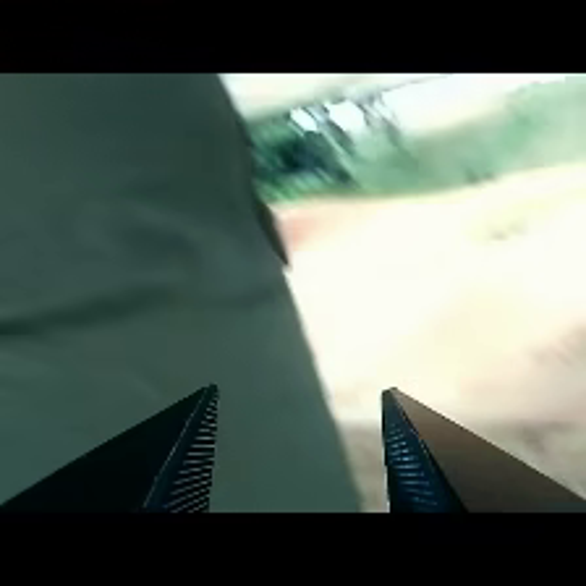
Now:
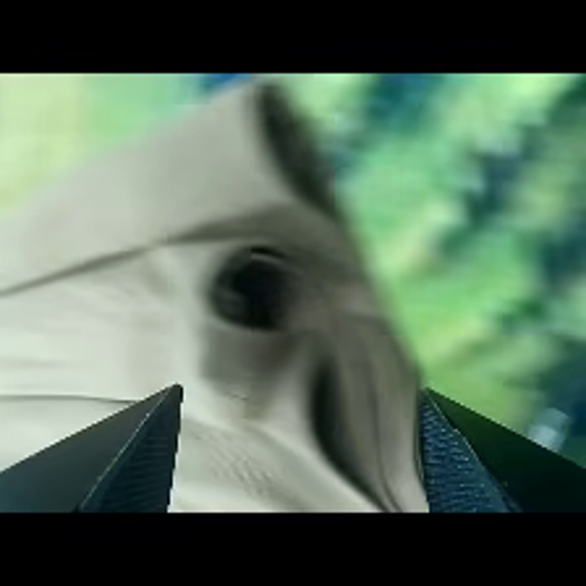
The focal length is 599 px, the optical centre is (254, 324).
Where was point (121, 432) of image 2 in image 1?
on the gripper
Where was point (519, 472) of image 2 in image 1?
on the gripper
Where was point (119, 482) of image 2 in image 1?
on the gripper
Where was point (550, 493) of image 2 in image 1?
on the gripper
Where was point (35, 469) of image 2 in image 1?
on the gripper
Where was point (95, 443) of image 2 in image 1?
on the gripper
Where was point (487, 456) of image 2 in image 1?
on the gripper
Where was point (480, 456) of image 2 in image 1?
on the gripper
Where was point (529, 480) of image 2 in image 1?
on the gripper
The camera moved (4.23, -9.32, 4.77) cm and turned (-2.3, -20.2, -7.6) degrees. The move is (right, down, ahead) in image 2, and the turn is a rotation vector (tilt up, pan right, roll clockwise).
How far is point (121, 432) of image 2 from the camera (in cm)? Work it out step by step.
Same point in image 1: it moves with the camera, so can't triangulate
Depth ≈ 14.0 cm
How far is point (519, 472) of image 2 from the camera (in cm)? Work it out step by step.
Same point in image 1: it moves with the camera, so can't triangulate
Depth ≈ 12.4 cm
